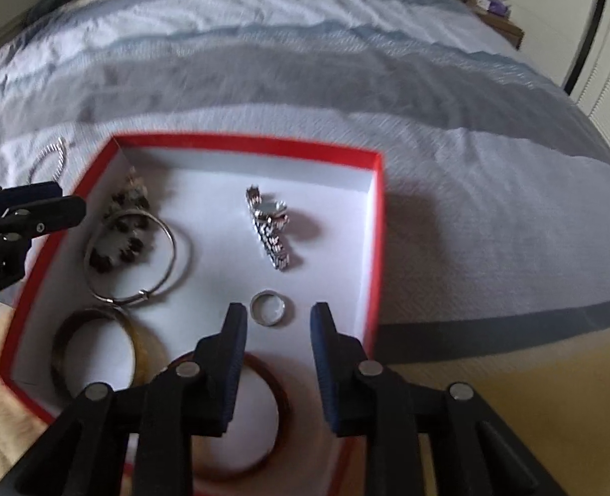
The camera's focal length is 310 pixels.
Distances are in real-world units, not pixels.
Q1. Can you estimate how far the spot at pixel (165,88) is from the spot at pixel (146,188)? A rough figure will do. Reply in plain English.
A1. Somewhere around 148 millimeters.

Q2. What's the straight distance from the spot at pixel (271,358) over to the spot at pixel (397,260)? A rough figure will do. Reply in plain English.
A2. ~94 millimeters

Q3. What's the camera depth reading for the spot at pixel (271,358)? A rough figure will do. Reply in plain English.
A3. Its depth is about 156 millimeters.

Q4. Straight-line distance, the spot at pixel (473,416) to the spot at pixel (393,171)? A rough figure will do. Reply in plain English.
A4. Looks like 190 millimeters.

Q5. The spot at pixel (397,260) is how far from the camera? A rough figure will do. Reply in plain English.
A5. That's 183 millimeters.

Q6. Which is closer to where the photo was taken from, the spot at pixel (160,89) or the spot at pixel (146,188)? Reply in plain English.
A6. Should be the spot at pixel (146,188).

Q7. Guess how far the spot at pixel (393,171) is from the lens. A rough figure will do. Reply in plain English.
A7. 219 millimeters, roughly.

